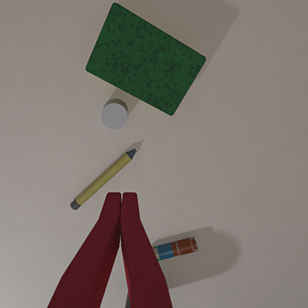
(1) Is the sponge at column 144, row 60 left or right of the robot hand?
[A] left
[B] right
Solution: B
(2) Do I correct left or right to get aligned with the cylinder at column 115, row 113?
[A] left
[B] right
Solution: A
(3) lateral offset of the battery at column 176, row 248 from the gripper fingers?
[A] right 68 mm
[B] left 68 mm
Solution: A
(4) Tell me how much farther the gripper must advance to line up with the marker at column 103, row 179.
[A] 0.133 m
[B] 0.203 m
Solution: A
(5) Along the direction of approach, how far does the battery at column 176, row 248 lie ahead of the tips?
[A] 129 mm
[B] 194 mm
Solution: A
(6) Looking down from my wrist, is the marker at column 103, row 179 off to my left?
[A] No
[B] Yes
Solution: B
